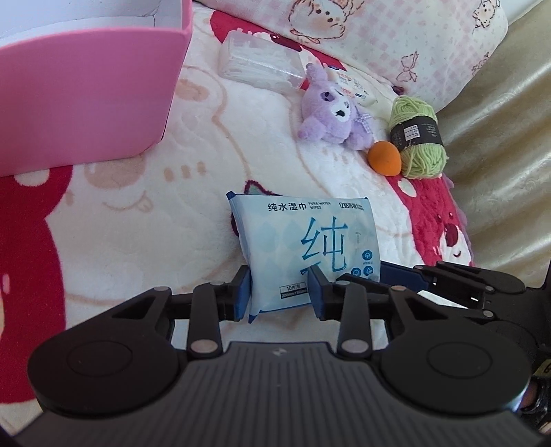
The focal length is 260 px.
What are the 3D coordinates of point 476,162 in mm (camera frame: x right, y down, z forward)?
(597, -149, 595)

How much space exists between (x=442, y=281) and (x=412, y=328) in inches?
5.37

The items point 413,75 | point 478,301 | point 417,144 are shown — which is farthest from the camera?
point 413,75

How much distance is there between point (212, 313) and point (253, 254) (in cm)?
7.1

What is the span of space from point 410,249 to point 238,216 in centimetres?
22.0

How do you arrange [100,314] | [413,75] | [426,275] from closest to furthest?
[100,314]
[426,275]
[413,75]

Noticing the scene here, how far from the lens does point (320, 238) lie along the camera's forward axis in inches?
6.66

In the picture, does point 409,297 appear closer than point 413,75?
Yes

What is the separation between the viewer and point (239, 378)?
0.049 metres

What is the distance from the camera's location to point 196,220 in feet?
0.575

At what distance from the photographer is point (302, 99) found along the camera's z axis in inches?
10.13

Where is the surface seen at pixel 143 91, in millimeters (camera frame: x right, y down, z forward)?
(-69, -62, 109)

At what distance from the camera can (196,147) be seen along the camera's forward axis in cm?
19.4

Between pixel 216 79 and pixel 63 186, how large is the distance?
17.4 cm

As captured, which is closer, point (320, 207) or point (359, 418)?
point (359, 418)

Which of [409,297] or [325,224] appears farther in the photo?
[325,224]

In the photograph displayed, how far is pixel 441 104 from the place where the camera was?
0.510 metres

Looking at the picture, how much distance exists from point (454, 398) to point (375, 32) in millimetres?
461

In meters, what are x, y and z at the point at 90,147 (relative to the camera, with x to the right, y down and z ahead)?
(-0.123, -0.042, 0.132)

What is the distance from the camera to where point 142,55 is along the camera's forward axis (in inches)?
3.42

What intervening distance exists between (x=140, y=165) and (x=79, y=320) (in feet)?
0.386

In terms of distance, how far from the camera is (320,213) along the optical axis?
174mm

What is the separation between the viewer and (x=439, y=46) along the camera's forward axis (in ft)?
1.138
